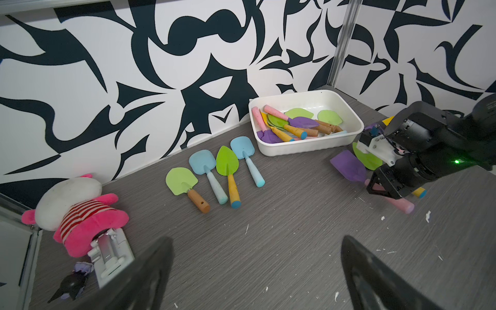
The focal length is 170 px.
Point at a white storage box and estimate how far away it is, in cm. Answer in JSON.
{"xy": [323, 99], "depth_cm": 69.7}
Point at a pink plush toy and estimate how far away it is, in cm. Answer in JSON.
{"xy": [69, 211], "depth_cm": 37.8}
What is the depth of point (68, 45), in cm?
34.1
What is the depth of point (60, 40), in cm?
33.0
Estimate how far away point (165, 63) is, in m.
0.454
